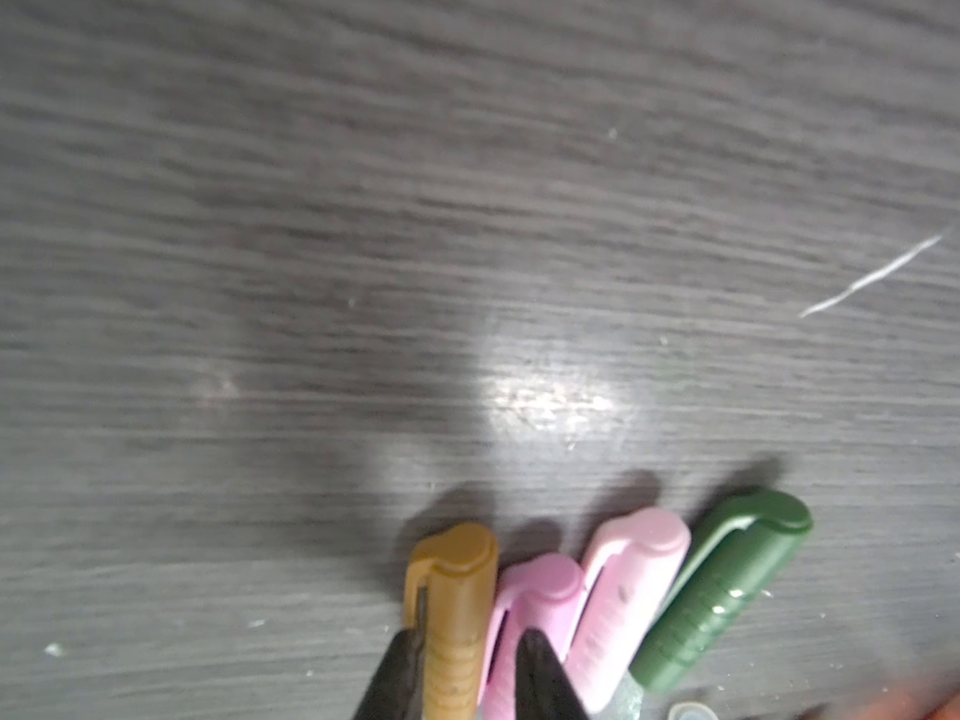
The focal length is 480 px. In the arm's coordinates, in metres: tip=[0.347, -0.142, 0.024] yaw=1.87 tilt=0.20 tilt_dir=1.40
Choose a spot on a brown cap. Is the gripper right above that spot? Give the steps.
Brown cap: at (452, 609)
Where the gripper would land: (459, 653)
Offset right in the picture ≈ -0.001 m
Offset up in the picture ≈ 0.013 m
Picture right, in the arm's axes = (cos(yaw), sin(yaw)) = (cos(1.87), sin(1.87)) = (-0.295, 0.956)
Picture up, in the arm's axes = (-sin(yaw), cos(yaw)) = (-0.956, -0.295)
Move = offset right × picture right + offset up × picture up = -0.001 × (-0.295, 0.956) + 0.013 × (-0.956, -0.295) = (-0.012, -0.005) m
Goal = tip + move = (0.347, -0.142) + (-0.012, -0.005) = (0.335, -0.147) m
Distance to move = √((-0.012)² + (-0.005)²) = 0.013 m
Lined up (within 0.02 m)? 0.013 < 0.02, so yes
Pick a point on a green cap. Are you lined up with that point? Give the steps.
Green cap: at (723, 587)
Where the gripper would land: (459, 653)
Offset right in the picture ≈ 0.058 m
Offset up in the picture ≈ 0.003 m
Picture right, in the arm's axes = (cos(yaw), sin(yaw)) = (cos(1.87), sin(1.87)) = (-0.295, 0.956)
Picture up, in the arm's axes = (-sin(yaw), cos(yaw)) = (-0.956, -0.295)
Move = offset right × picture right + offset up × picture up = 0.058 × (-0.295, 0.956) + 0.003 × (-0.956, -0.295) = (-0.020, 0.055) m
Goal = tip + move = (0.347, -0.142) + (-0.020, 0.055) = (0.327, -0.087) m
Distance to move = √((-0.020)² + 0.055²) = 0.059 m
Lined up (within 0.02 m)? 0.059 ≥ 0.02, so no
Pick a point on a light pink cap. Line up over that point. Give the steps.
Light pink cap: at (624, 594)
Where the gripper would land: (459, 653)
Offset right in the picture ≈ 0.035 m
Offset up in the picture ≈ 0.007 m
Picture right, in the arm's axes = (cos(yaw), sin(yaw)) = (cos(1.87), sin(1.87)) = (-0.295, 0.956)
Picture up, in the arm's axes = (-sin(yaw), cos(yaw)) = (-0.956, -0.295)
Move = offset right × picture right + offset up × picture up = 0.035 × (-0.295, 0.956) + 0.007 × (-0.956, -0.295) = (-0.017, 0.031) m
Goal = tip + move = (0.347, -0.142) + (-0.017, 0.031) = (0.330, -0.111) m
Distance to move = √((-0.017)² + 0.031²) = 0.035 m
Lined up to begin with (within 0.02 m)? 0.035 ≥ 0.02, so no
